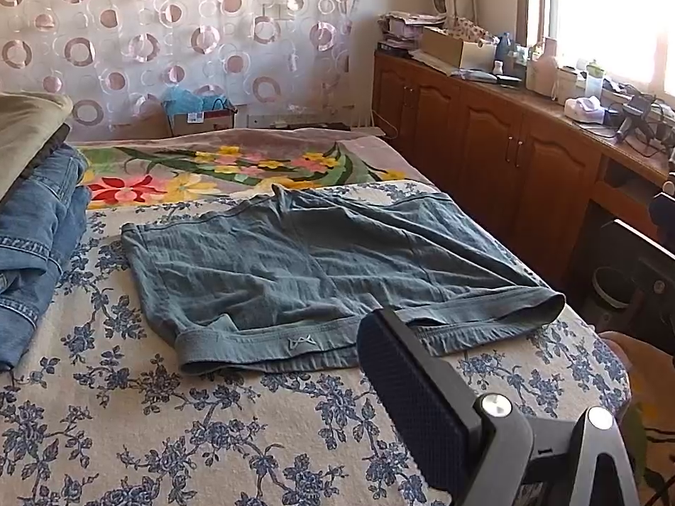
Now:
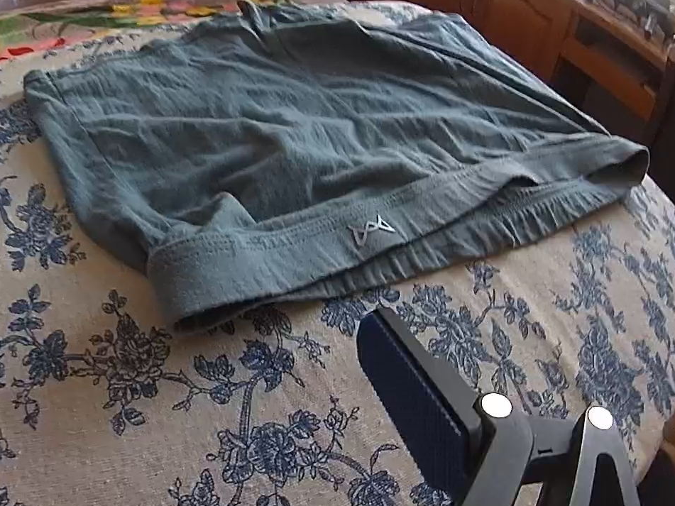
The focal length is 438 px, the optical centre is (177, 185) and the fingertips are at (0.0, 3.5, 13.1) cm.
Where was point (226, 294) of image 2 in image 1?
[208, 357]
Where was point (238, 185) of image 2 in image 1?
[235, 311]
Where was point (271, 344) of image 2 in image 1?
[230, 388]
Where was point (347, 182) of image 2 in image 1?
[298, 315]
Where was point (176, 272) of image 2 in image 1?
[187, 343]
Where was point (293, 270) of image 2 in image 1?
[248, 354]
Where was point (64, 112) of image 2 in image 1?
[145, 255]
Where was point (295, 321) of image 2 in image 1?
[246, 380]
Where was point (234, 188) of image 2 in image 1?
[232, 312]
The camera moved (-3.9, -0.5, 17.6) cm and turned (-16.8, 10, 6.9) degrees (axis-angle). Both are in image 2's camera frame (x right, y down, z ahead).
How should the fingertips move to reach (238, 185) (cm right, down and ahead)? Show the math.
Match in image 1: (235, 311)
Lens distortion: small
Corrected for the turn = (235, 311) rotated by (16.8, -10, -6.9) degrees = (164, 176)
Shift in x = 164 - 238 = -74 px
Pixels from centre = 164 - 177 = -13 px
Depth = (focal length * move right - pixels from centre * move ahead) / shift = (438 * (-3.9) - (-13) * 17.6) / (-74) = (-1708.2 - (-228.8)) / (-74) = -1479.4 / (-74) = 20.0 cm
Right of the camera = (x - centre x) * depth / focal length = (238 - 177) * 20.0 / 438 = 2.8 cm
Down from the camera = (y - centre y) * depth / focal length = (185 - 185) * 20.0 / 438 = 0.0 cm
Offset = (right, down, depth) - fingertips = (2.8, 0.0, 20.0) - (0.0, 3.5, 13.1) = (2.8, -3.5, 6.9) cm
Between the fingers? no
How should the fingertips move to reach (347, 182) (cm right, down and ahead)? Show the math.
Match in image 1: (298, 315)
Lens distortion: small
Corrected for the turn = (298, 315) rotated by (16.8, -10, -6.9) degrees = (222, 171)
Shift in x = 222 - 347 = -125 px
Pixels from centre = 222 - 177 = 45 px
Depth = (focal length * move right - pixels from centre * move ahead) / shift = (438 * (-3.9) - 45 * 17.6) / (-125) = (-1708.2 - 792) / (-125) = -2500.2 / (-125) = 20.0 cm
Right of the camera: about 8.2 cm
Down from the camera: about -0.1 cm
Offset = (right, down, depth) - fingertips = (8.2, -0.1, 20.0) - (0.0, 3.5, 13.1) = (8.2, -3.6, 6.9) cm
Between the fingers? no
